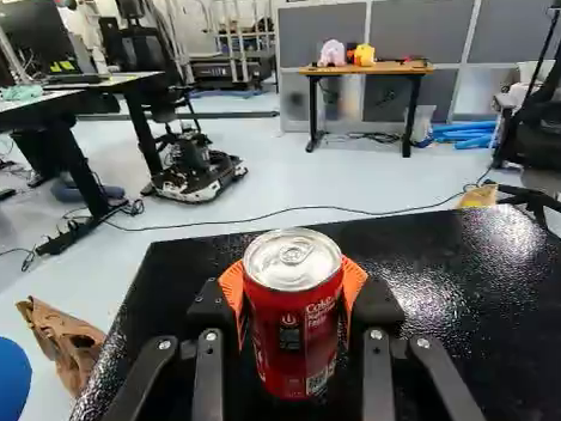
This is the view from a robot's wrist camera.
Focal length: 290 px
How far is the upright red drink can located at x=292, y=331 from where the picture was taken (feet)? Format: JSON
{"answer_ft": 0.5}
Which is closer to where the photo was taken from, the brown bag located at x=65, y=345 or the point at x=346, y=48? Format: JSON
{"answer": "brown bag located at x=65, y=345"}
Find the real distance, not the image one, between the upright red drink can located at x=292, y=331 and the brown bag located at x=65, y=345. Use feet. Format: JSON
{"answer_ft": 3.2}
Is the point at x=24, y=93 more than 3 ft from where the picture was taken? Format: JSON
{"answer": true}
